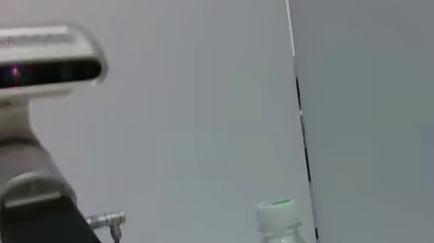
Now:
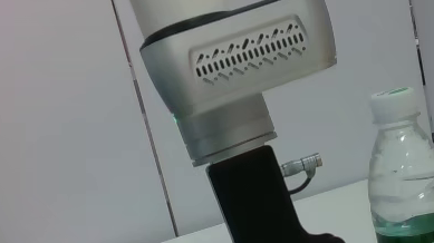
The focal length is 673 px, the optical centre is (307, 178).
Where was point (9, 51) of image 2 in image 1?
out of view
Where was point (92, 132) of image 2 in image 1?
out of view
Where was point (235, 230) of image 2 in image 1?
moved
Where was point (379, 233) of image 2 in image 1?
out of view
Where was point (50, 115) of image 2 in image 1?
out of view
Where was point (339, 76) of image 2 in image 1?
[230, 173]
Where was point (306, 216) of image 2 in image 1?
out of view
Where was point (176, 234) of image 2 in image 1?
out of view
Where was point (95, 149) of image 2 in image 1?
out of view
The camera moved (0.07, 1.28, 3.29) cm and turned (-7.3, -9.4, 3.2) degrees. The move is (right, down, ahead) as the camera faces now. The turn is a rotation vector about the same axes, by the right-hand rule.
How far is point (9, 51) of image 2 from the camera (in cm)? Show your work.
In image 1: out of view, so can't triangulate
Depth ≈ 80.5 cm
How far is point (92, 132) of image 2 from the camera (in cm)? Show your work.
In image 1: out of view, so can't triangulate
Depth ≈ 85.1 cm
